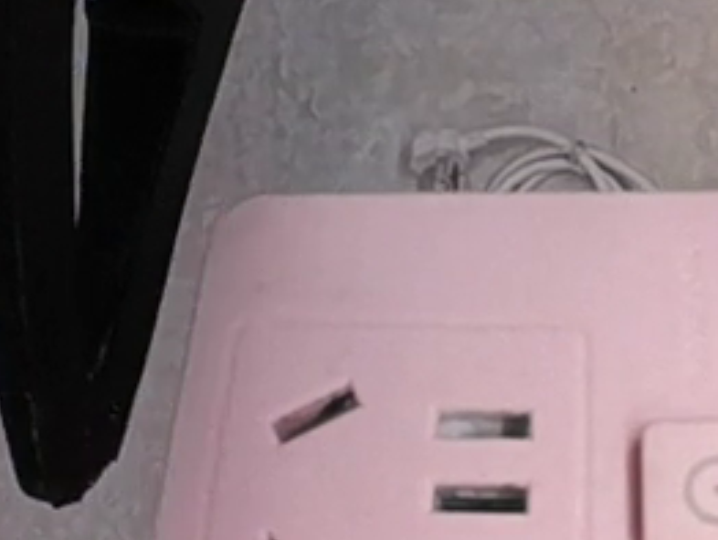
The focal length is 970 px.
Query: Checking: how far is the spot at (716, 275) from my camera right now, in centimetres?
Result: 7.8 centimetres
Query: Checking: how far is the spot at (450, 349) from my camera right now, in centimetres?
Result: 7.9 centimetres
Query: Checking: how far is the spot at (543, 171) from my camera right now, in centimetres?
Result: 56.3 centimetres
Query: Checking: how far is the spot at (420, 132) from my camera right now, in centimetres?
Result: 60.8 centimetres
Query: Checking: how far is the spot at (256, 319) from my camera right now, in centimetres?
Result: 8.4 centimetres
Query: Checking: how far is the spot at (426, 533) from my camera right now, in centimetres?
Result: 7.3 centimetres
